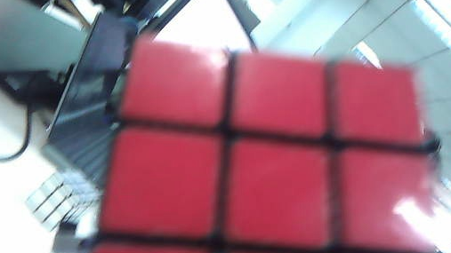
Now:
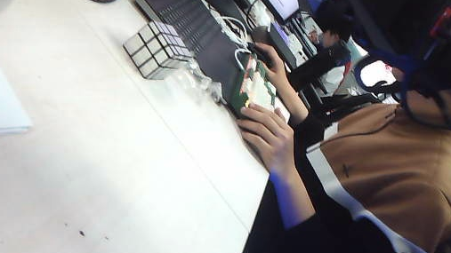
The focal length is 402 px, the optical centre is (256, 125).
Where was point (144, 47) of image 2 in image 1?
[46, 201]
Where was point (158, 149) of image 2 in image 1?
out of view
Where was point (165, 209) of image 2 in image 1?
out of view
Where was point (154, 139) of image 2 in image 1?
out of view
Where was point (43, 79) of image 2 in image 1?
out of view
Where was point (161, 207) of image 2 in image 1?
out of view
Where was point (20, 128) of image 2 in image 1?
out of view
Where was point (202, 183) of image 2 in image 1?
out of view
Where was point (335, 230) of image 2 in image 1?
out of view
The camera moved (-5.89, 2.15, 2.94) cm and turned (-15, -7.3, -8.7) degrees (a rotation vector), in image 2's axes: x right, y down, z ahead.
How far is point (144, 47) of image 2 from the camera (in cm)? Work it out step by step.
Match in image 1: (46, 201)
Lens distortion: small
Without the rotation = (46, 201) rotated by (15, 7.3, 8.7) degrees = (108, 67)
Shift in x = 108 − 144 = -36 px
Pixels from centre = 108 − 256 = -148 px
Depth = (focal length × move right − pixels from centre × move ahead) / shift = (402 × (-5.89) − (-148) × 2.94) / (-36) = (-2367.78 − (-435.12)) / (-36) = -1932.66 / (-36) = 53.7 cm
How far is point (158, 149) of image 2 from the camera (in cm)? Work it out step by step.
Match in image 1: out of view, so can't triangulate
Estimated depth ≈ 47.9 cm
